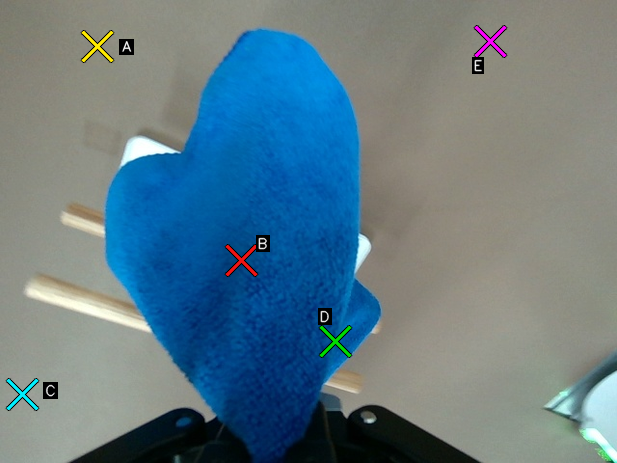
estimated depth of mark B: 13.5 centimetres.
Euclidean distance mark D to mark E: 29.3 centimetres.
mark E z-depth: 29.8 centimetres.
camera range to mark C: 45.4 centimetres.
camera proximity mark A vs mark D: Mark D.
